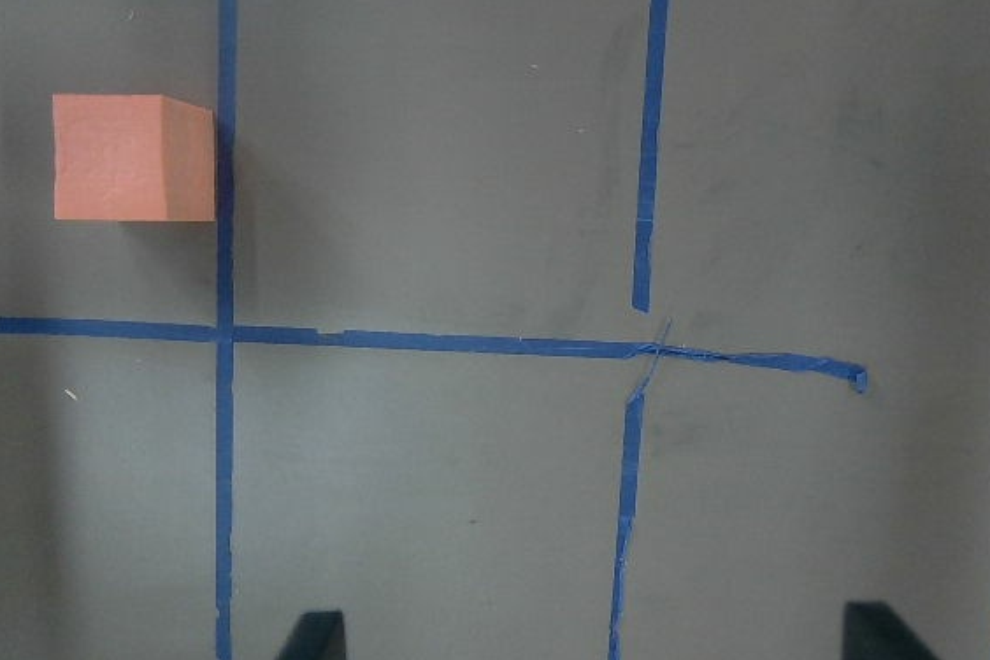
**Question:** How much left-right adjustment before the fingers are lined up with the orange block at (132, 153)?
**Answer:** left: 21.4 cm

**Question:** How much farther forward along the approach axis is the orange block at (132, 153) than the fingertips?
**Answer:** approximately 26.2 cm

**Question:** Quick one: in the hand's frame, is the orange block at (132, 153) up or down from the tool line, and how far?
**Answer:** up: 12.1 cm

